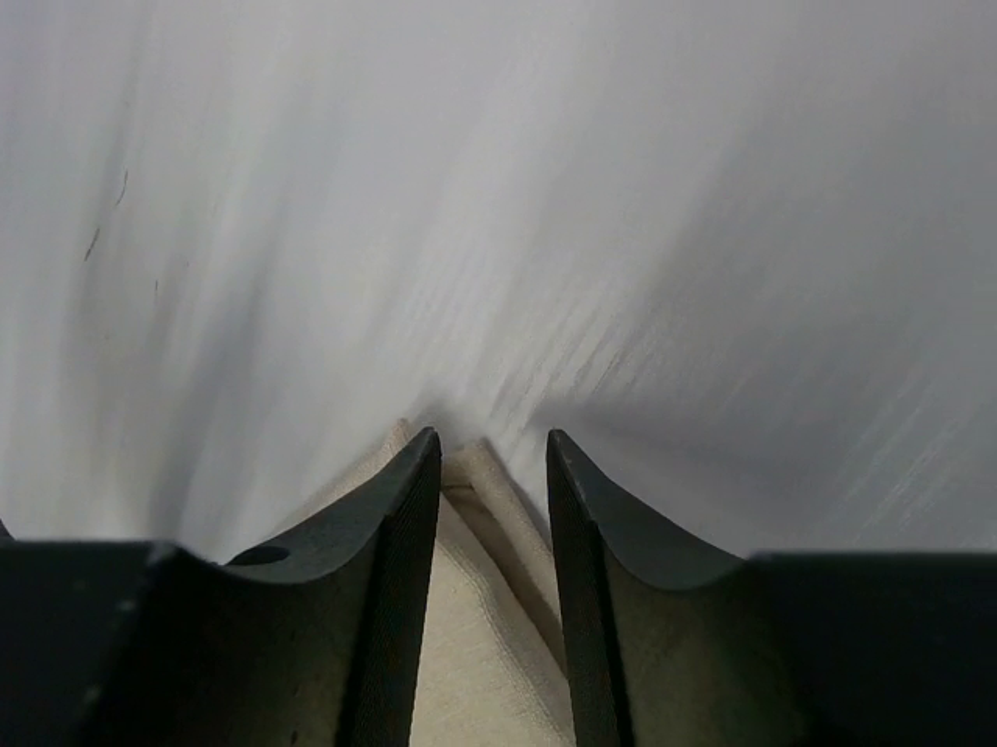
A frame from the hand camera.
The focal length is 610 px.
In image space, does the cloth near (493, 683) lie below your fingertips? Yes
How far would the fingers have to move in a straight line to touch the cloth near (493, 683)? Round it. Around 3in
